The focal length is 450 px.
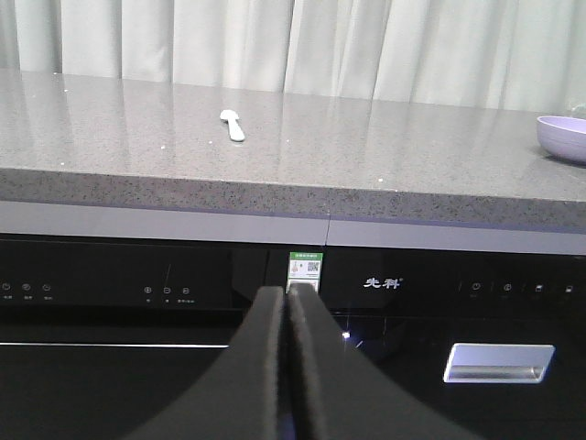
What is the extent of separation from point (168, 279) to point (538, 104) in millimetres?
1074

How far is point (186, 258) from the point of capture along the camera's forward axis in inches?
23.27

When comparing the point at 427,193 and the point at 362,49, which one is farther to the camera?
the point at 362,49

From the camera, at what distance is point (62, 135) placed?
0.65 meters

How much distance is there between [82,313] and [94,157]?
0.681 ft

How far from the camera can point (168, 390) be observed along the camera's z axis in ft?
2.19

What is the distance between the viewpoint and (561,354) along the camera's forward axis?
0.71 meters

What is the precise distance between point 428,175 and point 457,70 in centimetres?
65.2

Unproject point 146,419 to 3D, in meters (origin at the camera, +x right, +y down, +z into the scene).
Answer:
(-0.199, 0.322, 0.677)

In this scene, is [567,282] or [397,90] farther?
[397,90]

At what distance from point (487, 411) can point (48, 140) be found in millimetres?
786

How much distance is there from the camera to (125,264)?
58.6 centimetres

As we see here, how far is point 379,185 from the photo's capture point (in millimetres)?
574

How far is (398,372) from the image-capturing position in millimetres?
700

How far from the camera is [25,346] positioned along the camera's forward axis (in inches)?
23.36

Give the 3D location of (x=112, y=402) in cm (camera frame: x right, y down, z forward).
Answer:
(-24.6, 29.2, 66.4)

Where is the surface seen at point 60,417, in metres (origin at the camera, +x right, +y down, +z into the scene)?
(-0.321, 0.314, 0.665)

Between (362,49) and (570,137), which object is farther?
(362,49)

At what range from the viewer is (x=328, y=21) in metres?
1.09

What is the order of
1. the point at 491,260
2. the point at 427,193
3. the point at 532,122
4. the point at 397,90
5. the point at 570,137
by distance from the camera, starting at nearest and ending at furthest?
the point at 427,193 → the point at 491,260 → the point at 570,137 → the point at 532,122 → the point at 397,90

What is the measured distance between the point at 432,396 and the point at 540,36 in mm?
920

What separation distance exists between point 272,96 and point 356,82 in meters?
0.23

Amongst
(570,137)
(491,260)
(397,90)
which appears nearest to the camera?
(491,260)
